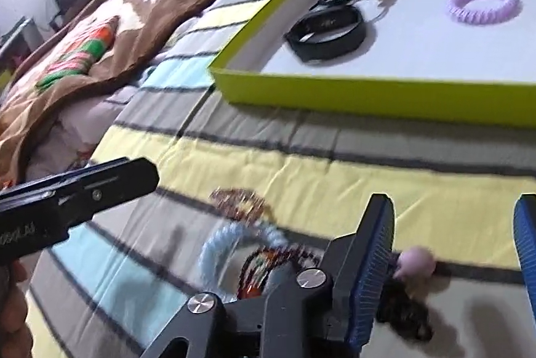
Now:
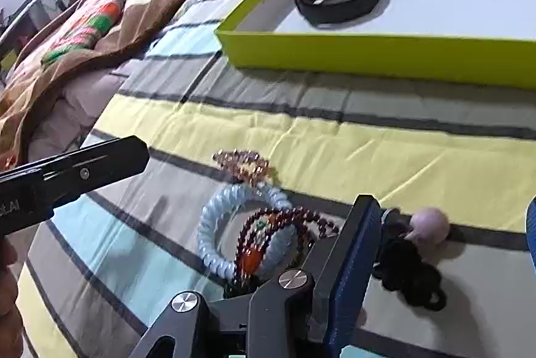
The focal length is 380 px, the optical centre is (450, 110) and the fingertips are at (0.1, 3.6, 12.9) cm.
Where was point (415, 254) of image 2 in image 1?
[403, 291]
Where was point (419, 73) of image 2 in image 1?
[405, 111]
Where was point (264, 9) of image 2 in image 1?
[255, 44]
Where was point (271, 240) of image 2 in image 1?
[269, 277]
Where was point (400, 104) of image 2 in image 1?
[387, 143]
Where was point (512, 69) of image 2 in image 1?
[493, 109]
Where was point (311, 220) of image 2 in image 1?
[306, 257]
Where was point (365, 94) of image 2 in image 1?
[354, 133]
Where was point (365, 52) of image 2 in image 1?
[352, 92]
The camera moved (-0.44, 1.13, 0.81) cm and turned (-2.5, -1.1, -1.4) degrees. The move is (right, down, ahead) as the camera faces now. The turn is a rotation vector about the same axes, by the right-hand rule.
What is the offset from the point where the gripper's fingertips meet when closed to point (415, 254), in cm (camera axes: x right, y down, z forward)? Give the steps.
Match in image 1: (403, 291)
Lens distortion: too large to triangulate
Depth by eye: about 12.3 cm
Right of the camera: about -1.2 cm
Down from the camera: about 4.9 cm
Offset = (right, down, depth) - fingertips = (-1.2, 4.9, 12.3) - (0.1, 3.6, 12.9) = (-1.3, 1.3, -0.6) cm
Between the fingers? maybe
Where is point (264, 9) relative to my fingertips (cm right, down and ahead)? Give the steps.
Match in image 1: (255, 44)
Lens distortion: too large to triangulate
Depth by eye: about 27.6 cm
Right of the camera: about -15.2 cm
Down from the camera: about -8.3 cm
Offset = (right, down, depth) - fingertips = (-15.2, -8.3, 27.6) - (0.1, 3.6, 12.9) = (-15.3, -11.9, 14.7) cm
Between the fingers? no
